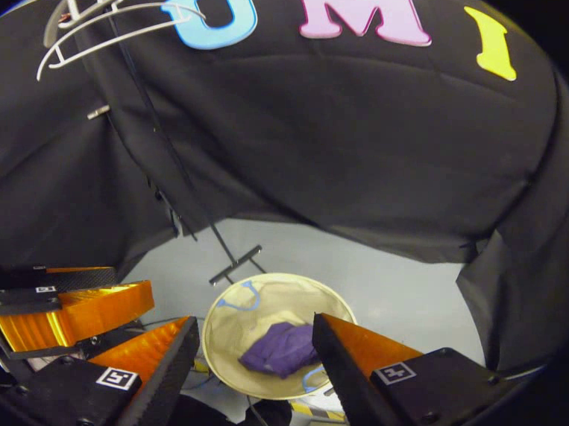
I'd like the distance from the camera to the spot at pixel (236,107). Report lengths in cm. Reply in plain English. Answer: Somewhere near 66.7 cm.
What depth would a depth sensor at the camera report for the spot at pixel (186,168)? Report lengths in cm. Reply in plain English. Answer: 92.4 cm or so.
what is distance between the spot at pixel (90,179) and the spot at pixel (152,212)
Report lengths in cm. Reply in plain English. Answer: Best guess: 39.3 cm.
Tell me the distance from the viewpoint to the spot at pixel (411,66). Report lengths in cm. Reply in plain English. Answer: It's about 42.2 cm away.
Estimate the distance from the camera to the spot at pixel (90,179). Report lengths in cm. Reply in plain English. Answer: I'd say 79.6 cm.
